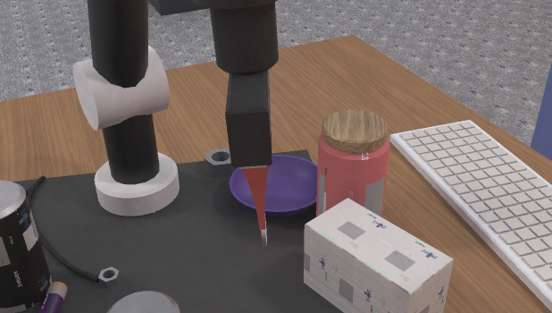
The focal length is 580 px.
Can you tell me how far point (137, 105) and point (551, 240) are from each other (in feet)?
1.554

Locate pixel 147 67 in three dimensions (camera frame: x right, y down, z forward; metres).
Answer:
(-0.142, -0.098, 0.642)

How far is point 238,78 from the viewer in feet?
1.191

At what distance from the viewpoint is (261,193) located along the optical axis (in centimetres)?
40.6

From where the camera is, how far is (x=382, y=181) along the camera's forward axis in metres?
0.621

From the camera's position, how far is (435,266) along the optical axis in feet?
1.692

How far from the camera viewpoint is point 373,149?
0.590 meters

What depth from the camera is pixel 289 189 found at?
2.436 ft

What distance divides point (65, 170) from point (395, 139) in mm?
459

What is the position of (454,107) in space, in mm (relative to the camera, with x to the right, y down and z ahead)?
(281, -77, 928)

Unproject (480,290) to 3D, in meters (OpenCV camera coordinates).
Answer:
(0.207, 0.135, 0.600)

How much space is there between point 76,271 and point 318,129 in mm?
412

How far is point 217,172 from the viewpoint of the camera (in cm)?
76.8

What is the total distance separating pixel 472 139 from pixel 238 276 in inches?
15.60

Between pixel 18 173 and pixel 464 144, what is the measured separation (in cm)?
61.0

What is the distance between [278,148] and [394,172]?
16.7 centimetres

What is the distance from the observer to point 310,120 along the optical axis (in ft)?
2.958

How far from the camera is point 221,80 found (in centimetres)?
102.9
